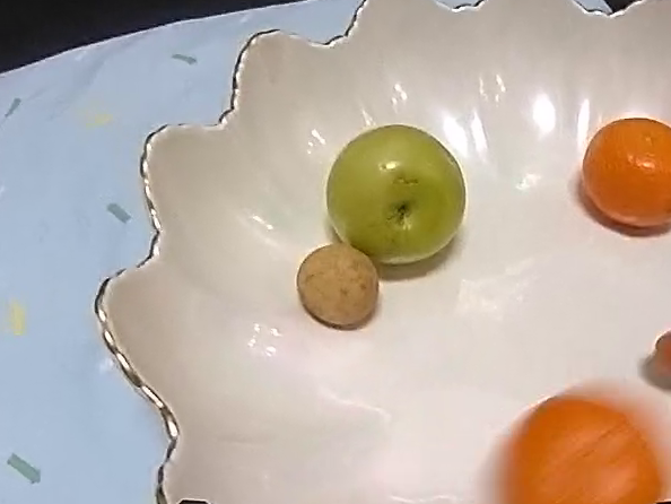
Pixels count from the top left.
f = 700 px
The breadth of the small green apple is about 1.8 in.
The actual distance between the white scalloped ceramic bowl seen at (x=340, y=452) and the small green apple seen at (x=397, y=182) is close to 3.5 in.
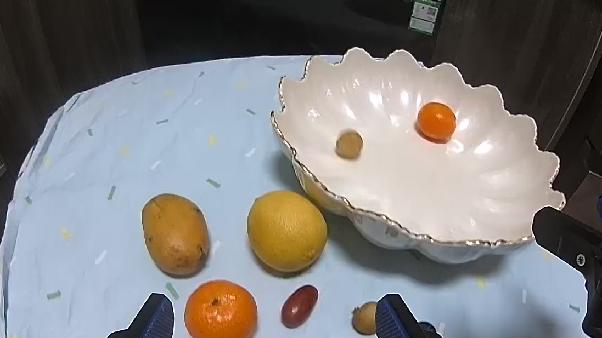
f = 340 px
The breadth of the lemon seen at (x=285, y=227) is about 2.1 in.
The actual distance between the orange seen at (x=221, y=309) and the lemon seen at (x=285, y=227) is close to 2.6 in.
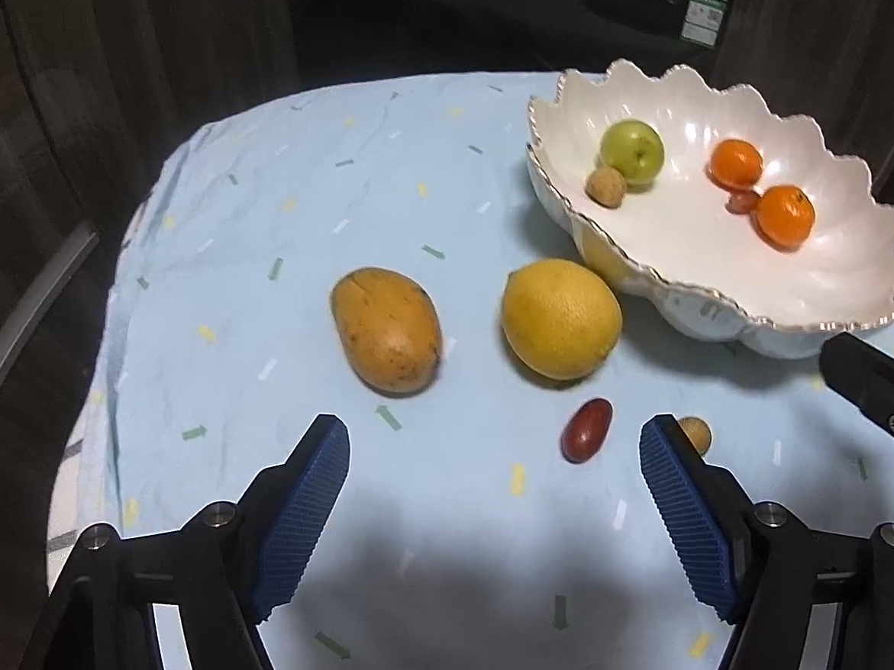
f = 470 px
The actual distance between the lemon seen at (x=562, y=320) and the white scalloped bowl seen at (x=672, y=245) is close to 5.2 in.
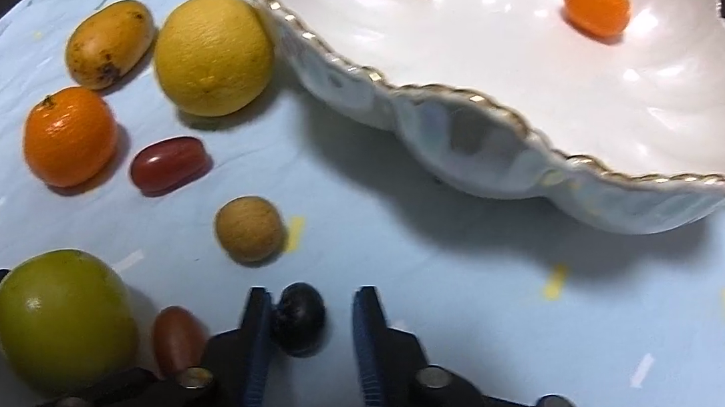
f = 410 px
The actual distance between the red date seen at (x=162, y=167) and the white scalloped bowl seen at (x=659, y=128) is close to 9.2 in.
